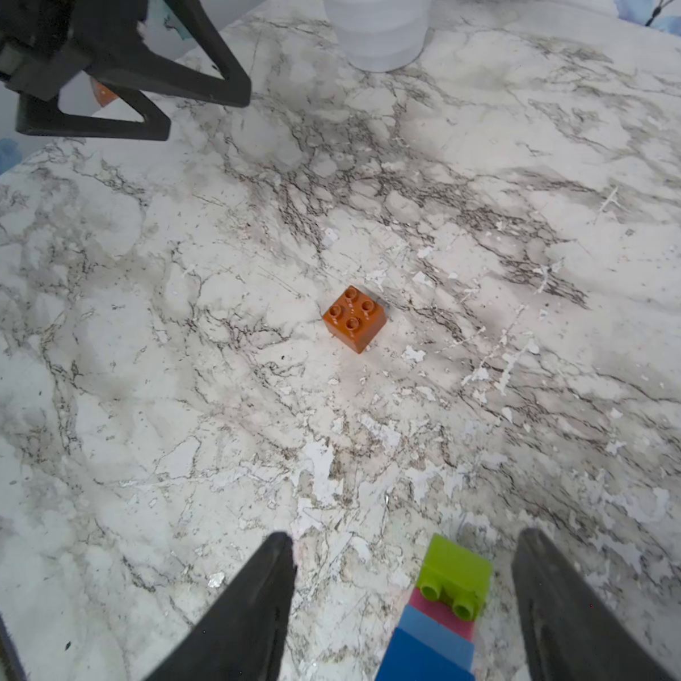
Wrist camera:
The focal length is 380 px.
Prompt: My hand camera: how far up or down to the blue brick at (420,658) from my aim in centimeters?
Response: Down by 7.0 cm.

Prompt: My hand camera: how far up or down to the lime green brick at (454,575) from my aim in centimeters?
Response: Down by 8.5 cm.

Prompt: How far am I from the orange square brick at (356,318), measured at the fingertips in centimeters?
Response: 17.8 cm.

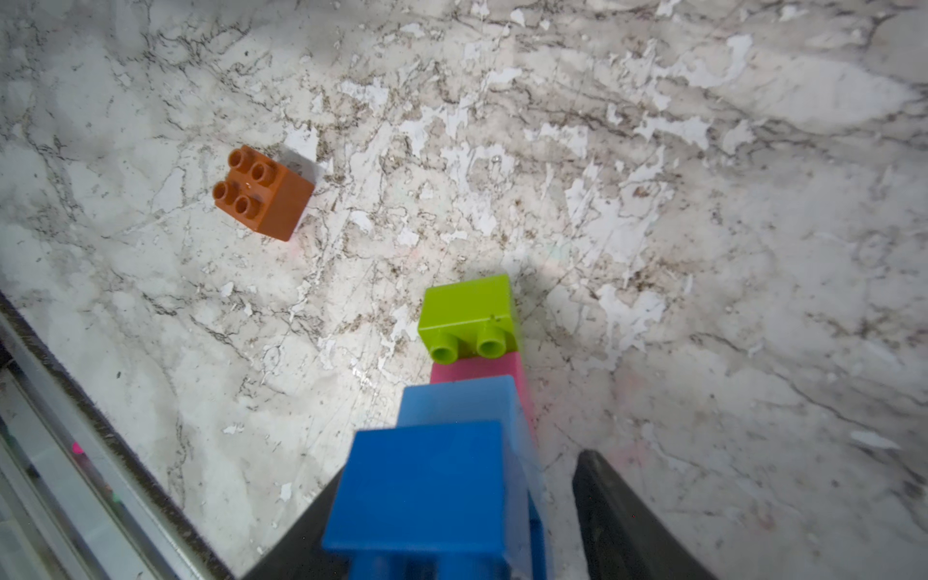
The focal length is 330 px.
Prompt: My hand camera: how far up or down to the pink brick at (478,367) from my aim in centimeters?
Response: Up by 1.6 cm.

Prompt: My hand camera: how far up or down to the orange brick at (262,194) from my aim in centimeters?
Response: Up by 5.6 cm.

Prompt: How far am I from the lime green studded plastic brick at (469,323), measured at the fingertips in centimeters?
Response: 4.1 cm.

